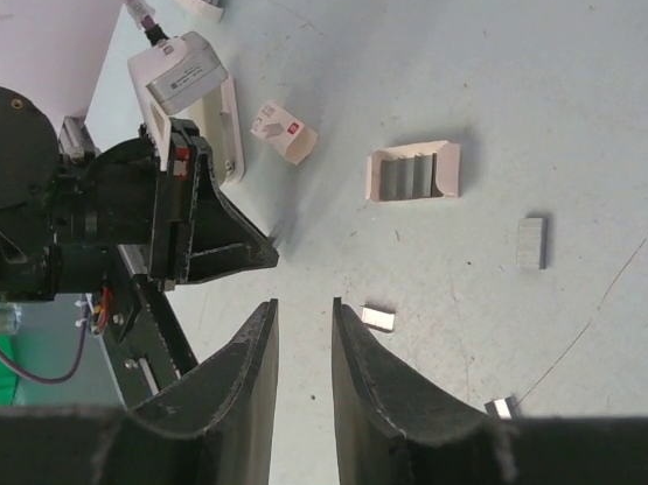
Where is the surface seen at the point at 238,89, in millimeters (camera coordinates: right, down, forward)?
(-78, -140, 461)

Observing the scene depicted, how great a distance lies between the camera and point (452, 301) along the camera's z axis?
295mm

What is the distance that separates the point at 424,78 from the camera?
31.8cm

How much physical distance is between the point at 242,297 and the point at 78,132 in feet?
1.633

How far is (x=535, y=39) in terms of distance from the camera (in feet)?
0.887

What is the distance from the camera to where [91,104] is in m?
0.722

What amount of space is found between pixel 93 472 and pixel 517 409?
27.1 cm

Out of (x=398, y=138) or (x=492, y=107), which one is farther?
(x=398, y=138)

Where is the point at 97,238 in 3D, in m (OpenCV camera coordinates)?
(-0.138, -0.002, 0.303)

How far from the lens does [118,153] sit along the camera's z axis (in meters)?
0.312

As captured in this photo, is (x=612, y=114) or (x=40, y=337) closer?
(x=612, y=114)

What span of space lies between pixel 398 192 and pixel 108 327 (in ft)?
1.516

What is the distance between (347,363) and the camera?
9.7 cm

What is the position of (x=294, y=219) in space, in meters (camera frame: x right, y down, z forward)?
(-0.023, -0.018, 0.395)

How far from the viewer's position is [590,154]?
247 millimetres

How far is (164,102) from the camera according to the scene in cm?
28.3

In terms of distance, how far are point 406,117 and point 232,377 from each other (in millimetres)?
268

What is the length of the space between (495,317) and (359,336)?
0.186 metres

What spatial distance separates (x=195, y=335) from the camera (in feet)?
1.606

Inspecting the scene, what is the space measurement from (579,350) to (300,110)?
0.857 feet

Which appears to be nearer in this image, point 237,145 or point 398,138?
point 398,138

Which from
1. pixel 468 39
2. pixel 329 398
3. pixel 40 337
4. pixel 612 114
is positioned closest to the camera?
pixel 612 114

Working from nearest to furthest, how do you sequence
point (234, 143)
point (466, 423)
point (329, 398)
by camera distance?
point (466, 423) → point (329, 398) → point (234, 143)
